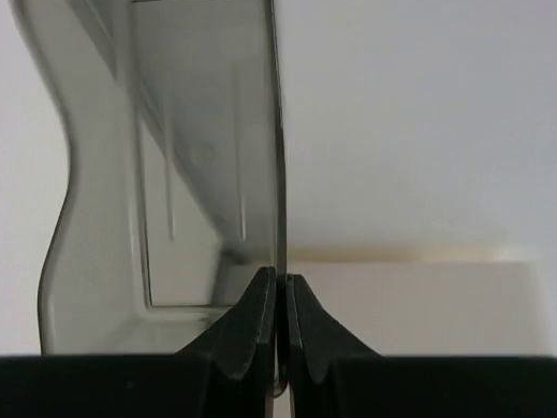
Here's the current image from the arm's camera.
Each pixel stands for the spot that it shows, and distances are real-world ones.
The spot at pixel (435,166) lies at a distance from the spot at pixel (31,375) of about 61.7 cm.
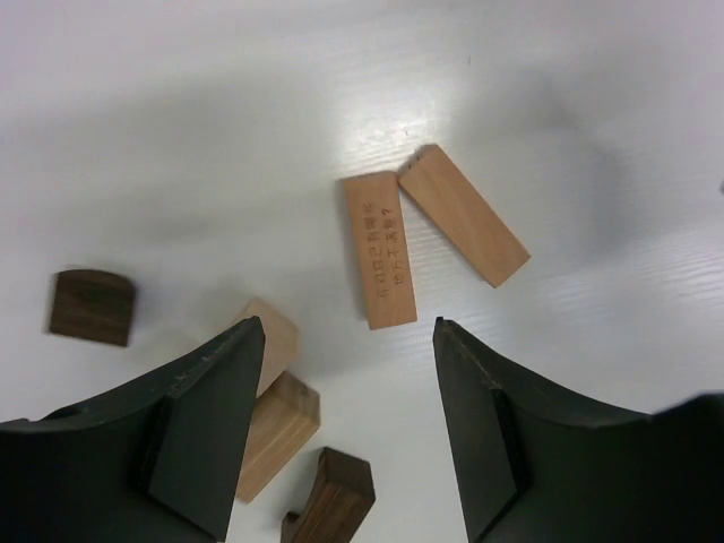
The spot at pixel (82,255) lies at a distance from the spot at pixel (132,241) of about 2.5 cm.
